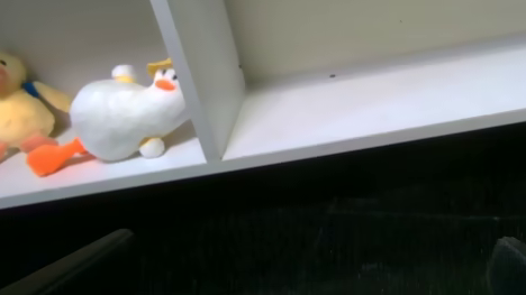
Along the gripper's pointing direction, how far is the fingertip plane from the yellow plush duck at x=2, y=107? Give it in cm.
27.0cm
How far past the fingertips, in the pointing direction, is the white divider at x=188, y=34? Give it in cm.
21.8cm
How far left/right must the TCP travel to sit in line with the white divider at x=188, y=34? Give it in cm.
Left by 10.5cm
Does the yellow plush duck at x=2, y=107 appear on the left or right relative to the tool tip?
Left
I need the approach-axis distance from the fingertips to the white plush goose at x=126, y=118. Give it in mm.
209mm
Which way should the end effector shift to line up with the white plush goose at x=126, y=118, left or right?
Left
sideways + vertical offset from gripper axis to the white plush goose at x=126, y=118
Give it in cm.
Left by 16.9cm and down by 7.1cm
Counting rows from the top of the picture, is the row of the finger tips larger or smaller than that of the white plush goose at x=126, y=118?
Larger
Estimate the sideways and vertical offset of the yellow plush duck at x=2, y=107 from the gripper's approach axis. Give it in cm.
Left by 33.5cm and down by 9.0cm
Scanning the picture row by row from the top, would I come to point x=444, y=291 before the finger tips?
No
